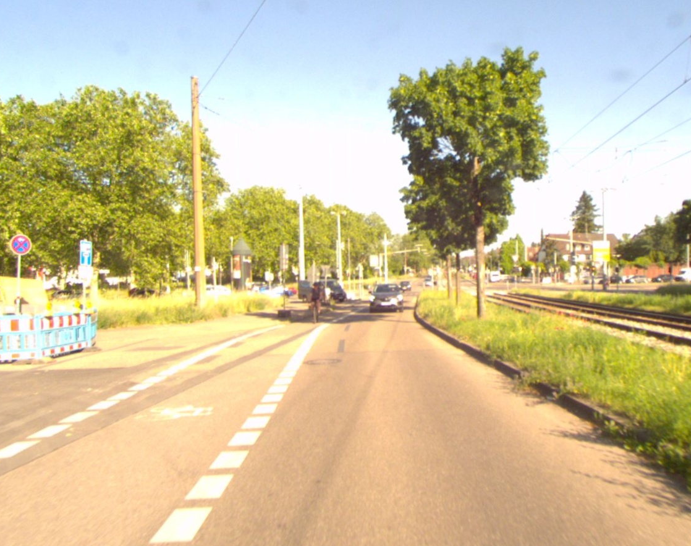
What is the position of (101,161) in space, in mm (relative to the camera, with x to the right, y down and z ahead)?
(-15939, -7333, 39037)

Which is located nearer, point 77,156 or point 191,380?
point 191,380

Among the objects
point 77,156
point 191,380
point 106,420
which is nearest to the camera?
point 106,420

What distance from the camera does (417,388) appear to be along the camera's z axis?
864cm

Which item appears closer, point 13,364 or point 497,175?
point 13,364

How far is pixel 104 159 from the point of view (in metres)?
39.4

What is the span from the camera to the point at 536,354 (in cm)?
969

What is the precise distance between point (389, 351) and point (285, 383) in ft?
14.1

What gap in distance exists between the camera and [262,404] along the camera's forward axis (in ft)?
26.6

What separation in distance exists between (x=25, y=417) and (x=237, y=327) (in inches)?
588

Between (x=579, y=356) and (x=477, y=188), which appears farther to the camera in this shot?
(x=477, y=188)

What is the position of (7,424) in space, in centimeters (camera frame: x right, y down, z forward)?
(-434, 198, 768)

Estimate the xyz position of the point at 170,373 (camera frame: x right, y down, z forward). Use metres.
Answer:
(-3.39, 2.01, 11.43)

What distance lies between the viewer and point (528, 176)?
15.8m

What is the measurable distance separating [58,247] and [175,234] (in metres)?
8.18

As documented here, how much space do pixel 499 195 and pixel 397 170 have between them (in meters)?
3.92

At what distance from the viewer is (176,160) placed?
4487 centimetres

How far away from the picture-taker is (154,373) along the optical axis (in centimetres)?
1145

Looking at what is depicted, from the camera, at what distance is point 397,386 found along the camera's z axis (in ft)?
29.0

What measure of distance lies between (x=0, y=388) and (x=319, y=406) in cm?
642

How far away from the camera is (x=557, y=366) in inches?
297

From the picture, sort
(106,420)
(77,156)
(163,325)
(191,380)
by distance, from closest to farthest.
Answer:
1. (106,420)
2. (191,380)
3. (163,325)
4. (77,156)

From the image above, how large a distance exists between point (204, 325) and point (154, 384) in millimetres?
13017
